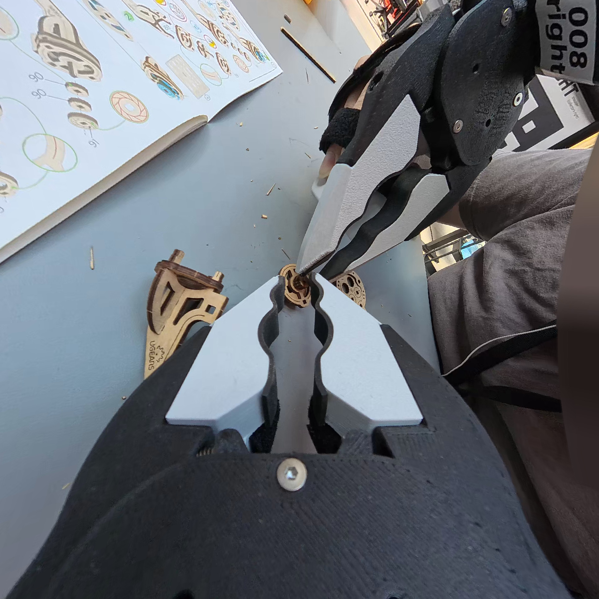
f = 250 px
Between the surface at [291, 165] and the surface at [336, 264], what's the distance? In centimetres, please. The vector from the surface at [291, 165] to the surface at [336, 264] has a length of 11.8 centimeters.
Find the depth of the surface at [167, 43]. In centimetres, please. Seen from the camera, the surface at [167, 43] lies at a depth of 15.7 centimeters.
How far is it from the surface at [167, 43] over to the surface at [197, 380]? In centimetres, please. Measured point to point, the surface at [167, 43] and the surface at [197, 380] are 20.8 centimeters apart.
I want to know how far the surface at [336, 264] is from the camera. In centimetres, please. From where the picture was taken, the surface at [336, 264] is about 15.9 centimeters away.
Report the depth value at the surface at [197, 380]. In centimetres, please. The camera's distance to the surface at [197, 380] comes out to 7.4 centimeters.
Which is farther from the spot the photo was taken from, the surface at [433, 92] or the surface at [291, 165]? From the camera's viewpoint, the farther of the surface at [433, 92] and the surface at [291, 165] is the surface at [291, 165].
